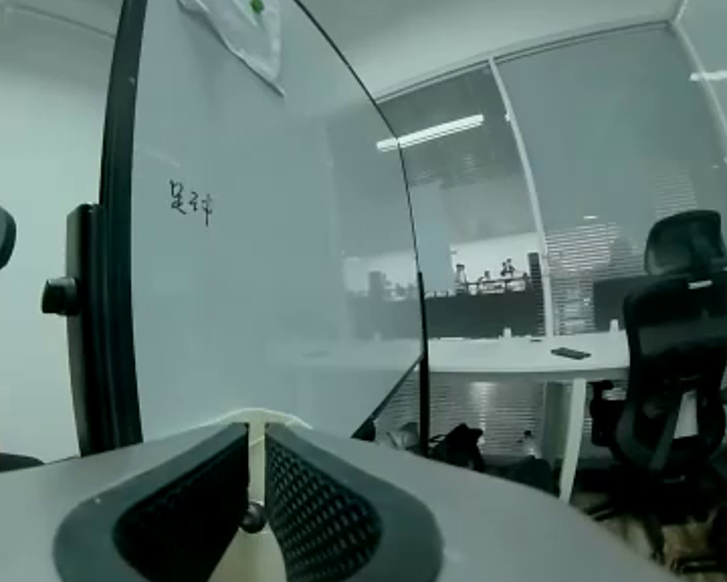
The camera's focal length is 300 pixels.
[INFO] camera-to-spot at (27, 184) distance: 101.8 centimetres.
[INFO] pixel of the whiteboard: (235, 176)
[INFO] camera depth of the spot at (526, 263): 176.9 centimetres.
